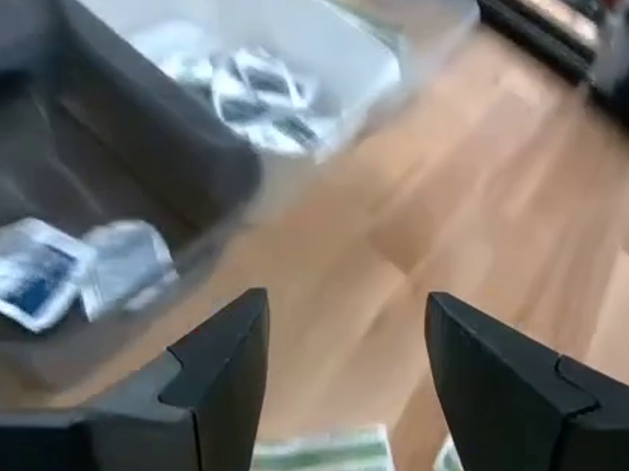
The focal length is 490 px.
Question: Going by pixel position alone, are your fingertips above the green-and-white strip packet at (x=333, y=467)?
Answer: Yes.

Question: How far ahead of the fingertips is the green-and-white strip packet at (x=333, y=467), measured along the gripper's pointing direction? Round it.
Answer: 4 inches.

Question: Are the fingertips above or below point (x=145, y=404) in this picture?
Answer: Above.

